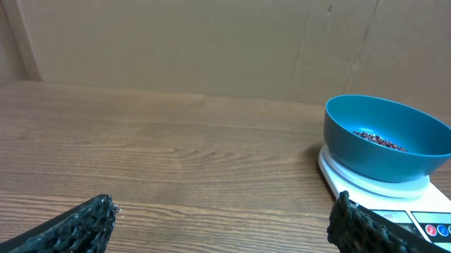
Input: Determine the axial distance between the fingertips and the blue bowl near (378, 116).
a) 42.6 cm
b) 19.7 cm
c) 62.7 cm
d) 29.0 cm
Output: d
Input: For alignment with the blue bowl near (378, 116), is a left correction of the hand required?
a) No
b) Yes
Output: a
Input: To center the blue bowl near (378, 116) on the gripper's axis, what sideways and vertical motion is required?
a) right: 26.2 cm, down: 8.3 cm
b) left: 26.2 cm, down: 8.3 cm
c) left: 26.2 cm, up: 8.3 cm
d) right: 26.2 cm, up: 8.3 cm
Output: a
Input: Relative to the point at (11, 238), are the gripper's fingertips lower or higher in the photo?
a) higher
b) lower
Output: a
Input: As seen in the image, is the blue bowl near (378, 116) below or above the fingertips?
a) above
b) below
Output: a
